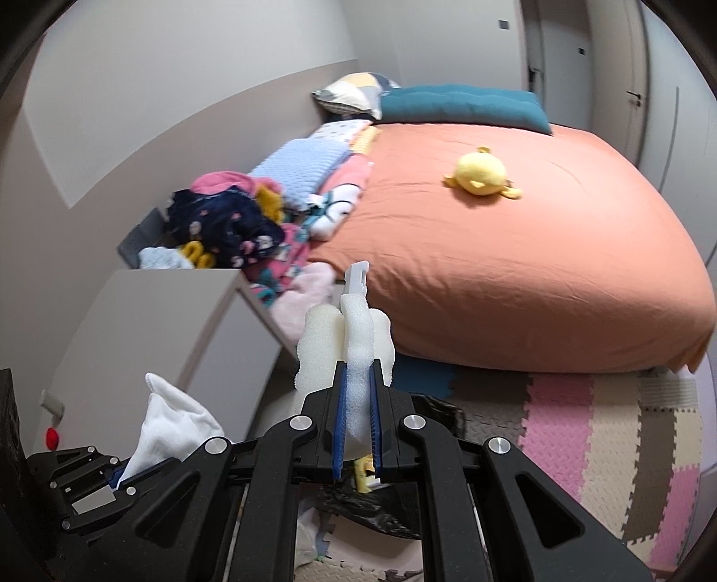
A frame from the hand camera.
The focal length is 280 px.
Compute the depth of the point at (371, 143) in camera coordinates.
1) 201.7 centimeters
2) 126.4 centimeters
2
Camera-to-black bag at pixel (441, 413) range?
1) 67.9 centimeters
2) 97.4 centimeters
1
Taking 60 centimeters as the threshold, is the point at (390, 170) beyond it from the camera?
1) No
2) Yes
2
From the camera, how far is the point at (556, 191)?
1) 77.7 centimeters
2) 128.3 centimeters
1
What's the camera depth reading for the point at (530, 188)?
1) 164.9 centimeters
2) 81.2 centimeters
2
